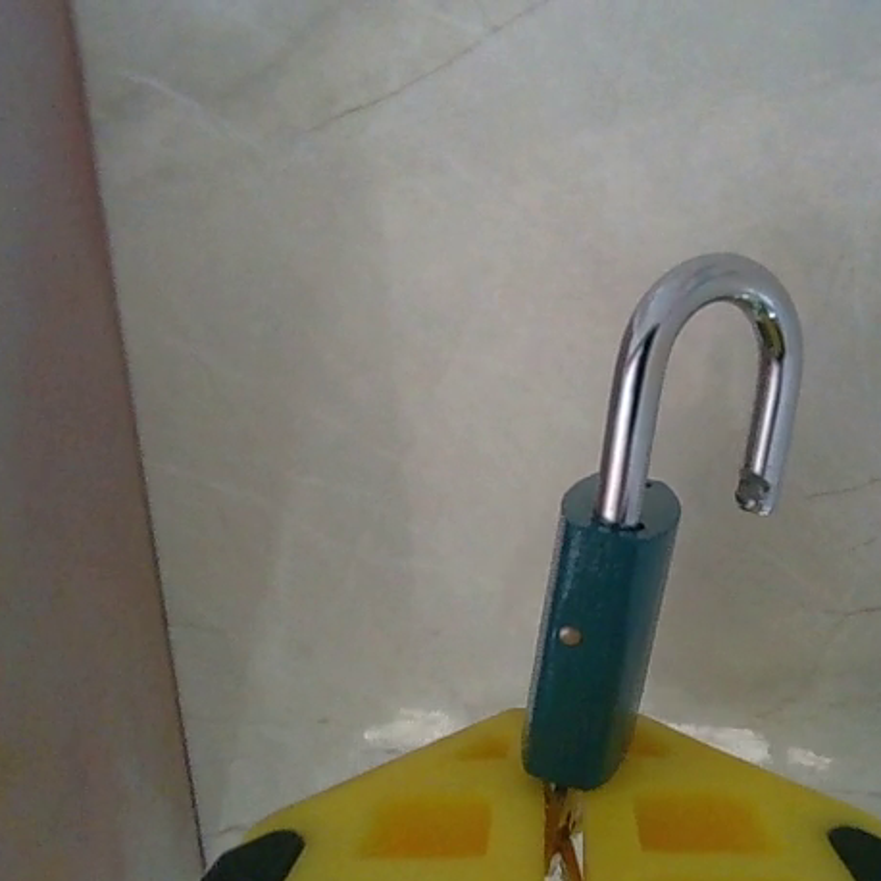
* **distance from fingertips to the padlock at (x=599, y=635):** 0.034 m
